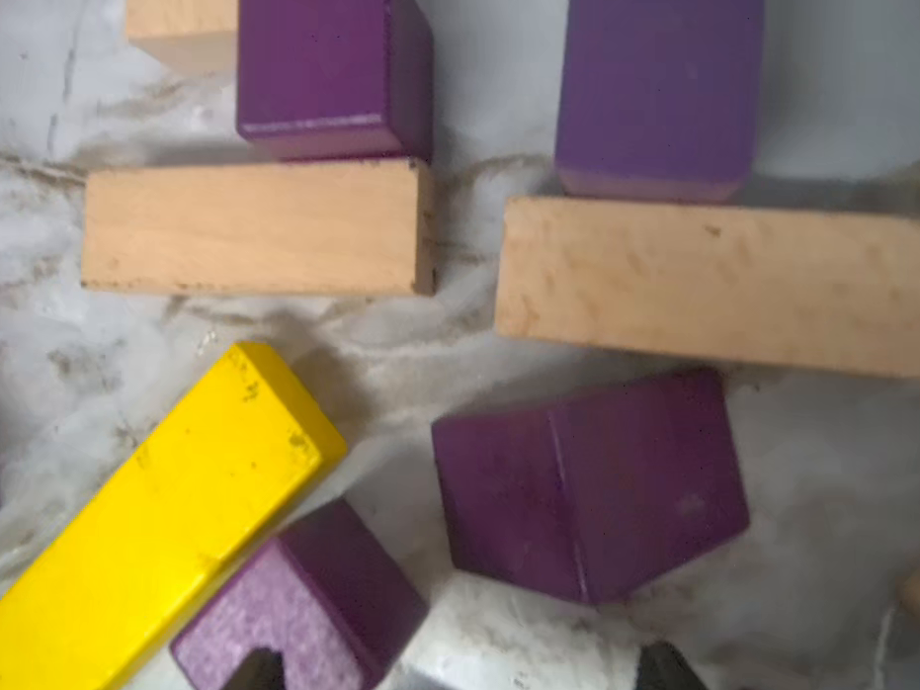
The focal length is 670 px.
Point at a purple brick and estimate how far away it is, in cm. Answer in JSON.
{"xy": [657, 128], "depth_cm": 10.1}
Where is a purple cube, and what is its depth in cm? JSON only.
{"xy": [591, 486], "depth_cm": 10.6}
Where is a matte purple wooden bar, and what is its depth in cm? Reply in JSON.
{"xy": [321, 597], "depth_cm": 11.2}
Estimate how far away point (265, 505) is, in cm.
12.9
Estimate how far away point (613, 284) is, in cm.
11.7
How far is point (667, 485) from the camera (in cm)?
11.3
